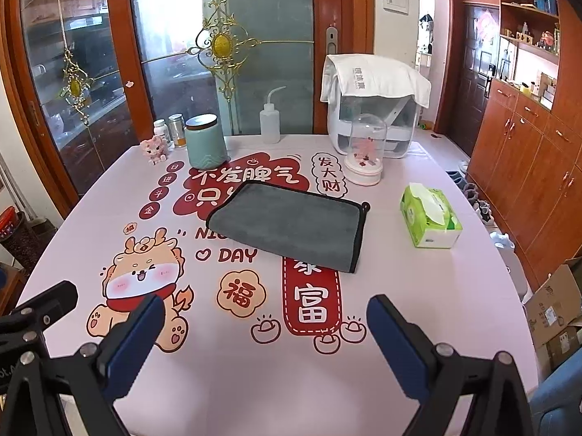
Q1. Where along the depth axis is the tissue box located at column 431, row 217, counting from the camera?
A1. 40.2 centimeters

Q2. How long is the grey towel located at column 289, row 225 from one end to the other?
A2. 30.8 centimeters

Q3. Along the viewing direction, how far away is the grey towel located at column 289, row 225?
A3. 49.7 centimeters

